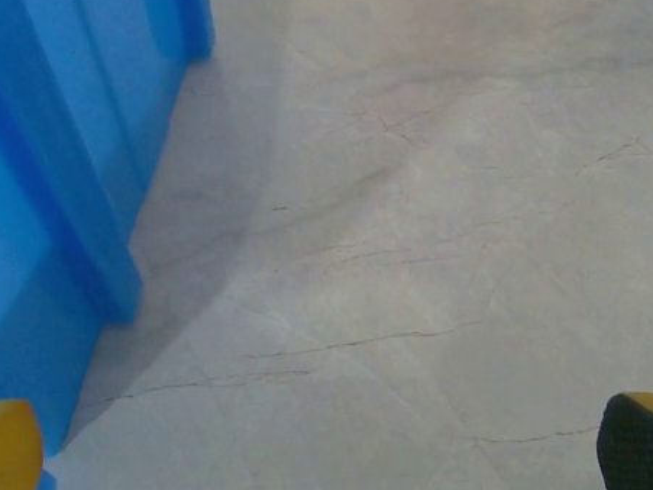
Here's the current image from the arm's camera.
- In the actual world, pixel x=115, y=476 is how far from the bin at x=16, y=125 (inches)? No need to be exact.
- 4 in
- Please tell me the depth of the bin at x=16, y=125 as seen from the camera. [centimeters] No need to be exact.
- 11 cm
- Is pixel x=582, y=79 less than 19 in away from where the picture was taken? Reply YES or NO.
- YES
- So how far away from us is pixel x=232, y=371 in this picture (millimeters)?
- 170 mm
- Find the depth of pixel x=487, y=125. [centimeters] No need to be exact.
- 23 cm
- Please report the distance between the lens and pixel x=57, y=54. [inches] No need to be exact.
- 5 in
